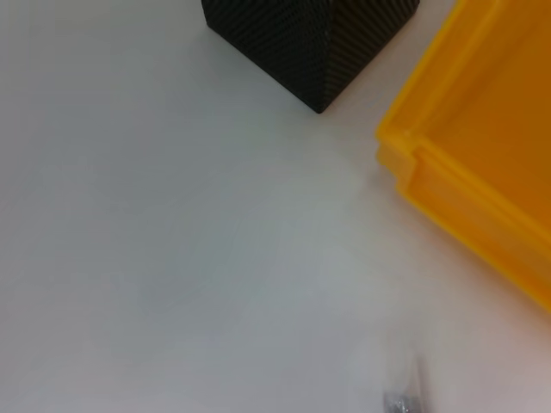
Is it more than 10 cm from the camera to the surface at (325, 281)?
yep
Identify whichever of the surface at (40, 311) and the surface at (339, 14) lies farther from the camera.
surface at (40, 311)
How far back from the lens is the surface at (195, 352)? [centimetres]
21
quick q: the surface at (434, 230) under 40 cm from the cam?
yep
